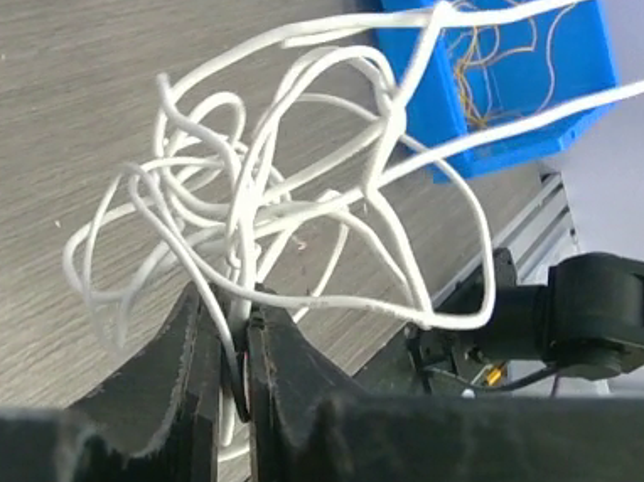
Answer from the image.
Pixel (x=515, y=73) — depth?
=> ~0.663 m.
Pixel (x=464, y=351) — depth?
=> ~0.561 m.
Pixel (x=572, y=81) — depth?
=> ~0.657 m.
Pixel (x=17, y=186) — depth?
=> ~0.277 m.
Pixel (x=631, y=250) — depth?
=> ~0.828 m.
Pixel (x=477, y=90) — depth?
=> ~0.652 m.
